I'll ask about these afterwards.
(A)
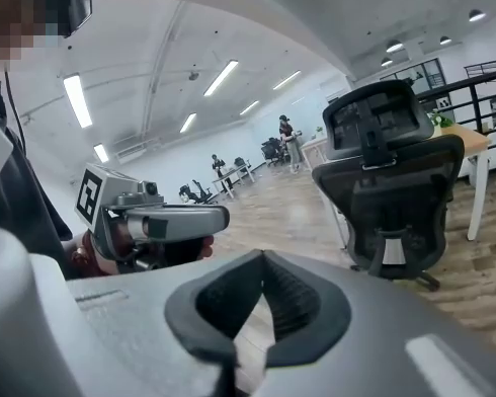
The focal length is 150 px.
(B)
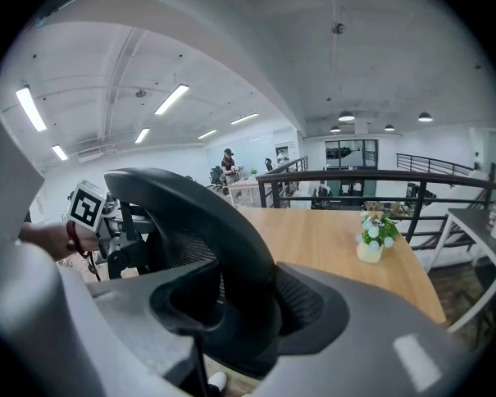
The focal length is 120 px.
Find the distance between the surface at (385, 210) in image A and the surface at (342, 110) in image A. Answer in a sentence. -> Going straight from the surface at (385, 210) in image A to the surface at (342, 110) in image A covers 0.40 metres.
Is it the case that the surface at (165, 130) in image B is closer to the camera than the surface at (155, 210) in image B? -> nope
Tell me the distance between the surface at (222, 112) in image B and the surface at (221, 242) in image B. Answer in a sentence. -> The straight-line distance between the surface at (222, 112) in image B and the surface at (221, 242) in image B is 6.62 metres.
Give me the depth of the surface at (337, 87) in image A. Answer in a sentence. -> In camera coordinates, the surface at (337, 87) in image A has a depth of 4.49 metres.
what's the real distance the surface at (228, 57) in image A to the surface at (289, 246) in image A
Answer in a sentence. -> The Euclidean distance from the surface at (228, 57) in image A to the surface at (289, 246) in image A measures 4.68 metres.
